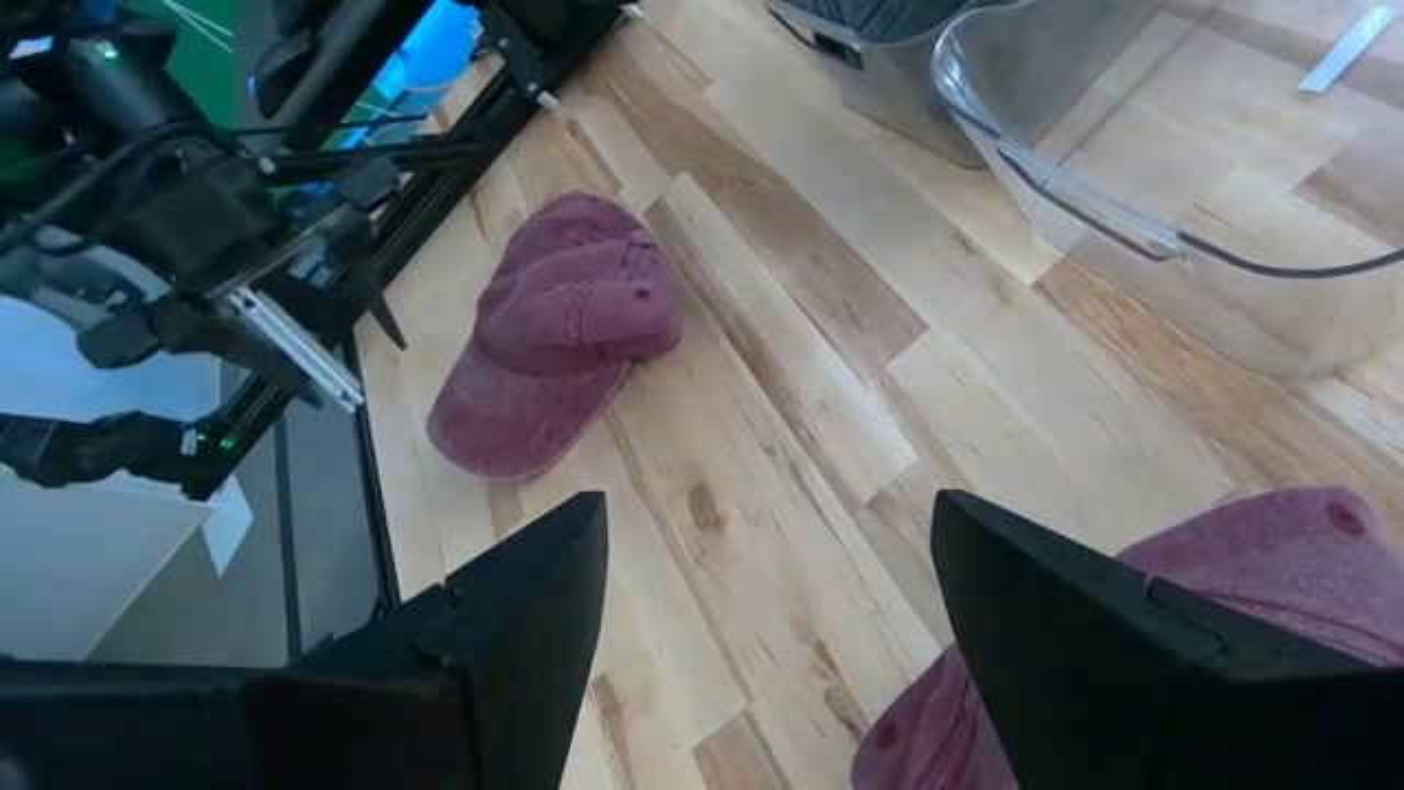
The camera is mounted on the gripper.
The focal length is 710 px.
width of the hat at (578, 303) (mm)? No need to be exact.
111 mm.
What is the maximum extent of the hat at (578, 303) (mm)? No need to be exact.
202 mm.
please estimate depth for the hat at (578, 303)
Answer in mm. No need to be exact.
419 mm.
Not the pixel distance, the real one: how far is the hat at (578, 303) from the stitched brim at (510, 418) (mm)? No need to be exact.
95 mm.
